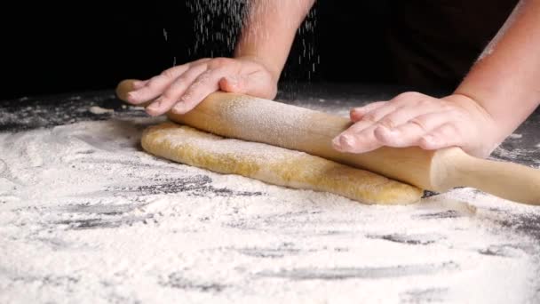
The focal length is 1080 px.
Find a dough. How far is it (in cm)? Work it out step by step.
Pixel: (274, 165)
Edge pixels: (144, 136), (418, 197)
Size in the image = sqrt((418 - 144)^2 + (197 - 136)^2) = 281 px
True size ≈ 29.0 cm
Distance = focal length * true size / size in the image = 1080 * 29.0 / 281 = 111.5 cm
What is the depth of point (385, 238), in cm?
98.0
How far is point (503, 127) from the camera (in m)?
1.104
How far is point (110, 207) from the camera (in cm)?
105.6
